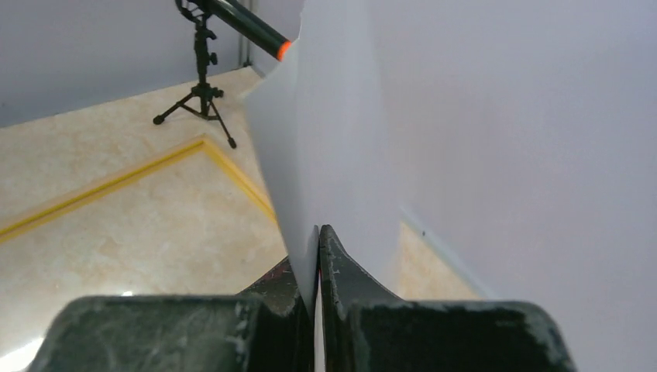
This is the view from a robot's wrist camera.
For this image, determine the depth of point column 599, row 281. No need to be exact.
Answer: Its depth is about 471 mm.
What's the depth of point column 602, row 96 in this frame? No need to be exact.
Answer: Around 389 mm.
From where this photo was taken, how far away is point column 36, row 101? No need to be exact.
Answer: Around 645 mm.
